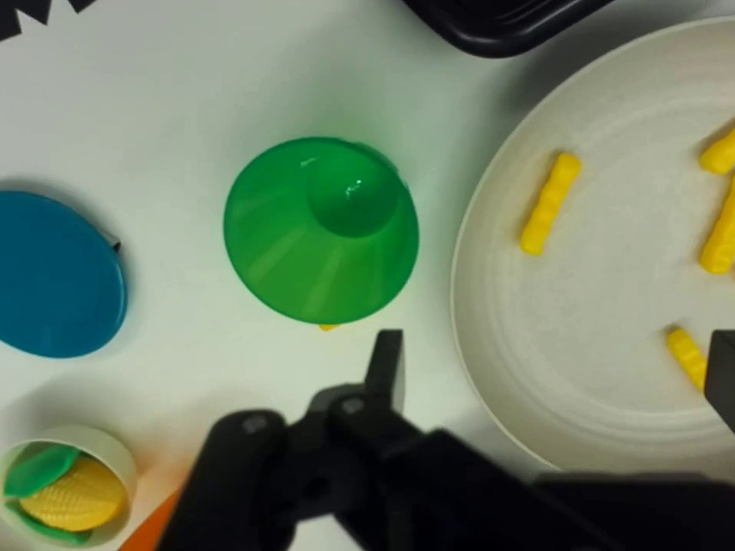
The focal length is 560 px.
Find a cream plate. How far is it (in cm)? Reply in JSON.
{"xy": [617, 260], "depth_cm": 30.3}
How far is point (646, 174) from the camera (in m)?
0.29
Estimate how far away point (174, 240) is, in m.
0.30
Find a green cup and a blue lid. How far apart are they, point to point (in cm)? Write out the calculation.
Green cup: at (319, 252), depth ≈ 28.2 cm
Blue lid: at (36, 276), depth ≈ 30.6 cm
Difference across the image ≈ 16.0 cm
Depth difference = 30.6 - 28.2 = 2.4 cm
Total distance = sqrt(difference across the image^2 + depth difference^2) = sqrt(16.0^2 + 2.4^2) = 16.2 cm
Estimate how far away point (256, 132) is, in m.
0.28
